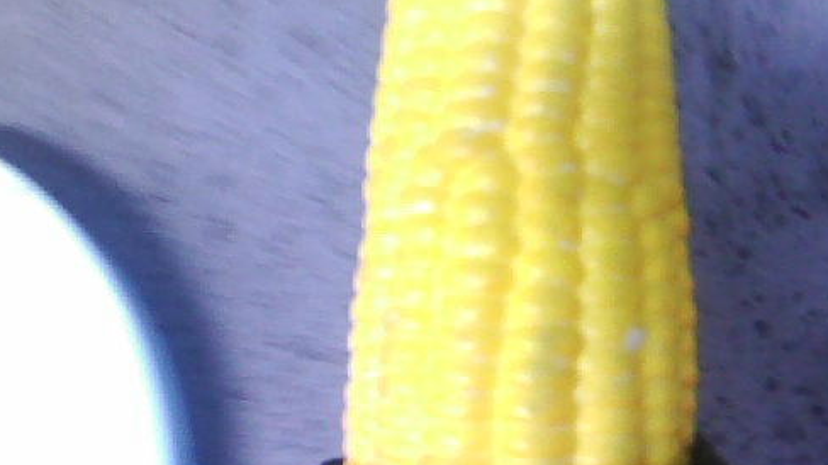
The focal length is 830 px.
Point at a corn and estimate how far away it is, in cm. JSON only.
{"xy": [526, 358], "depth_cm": 9.1}
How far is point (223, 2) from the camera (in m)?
0.21
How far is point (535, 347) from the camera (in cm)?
9.1
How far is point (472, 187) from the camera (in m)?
0.10
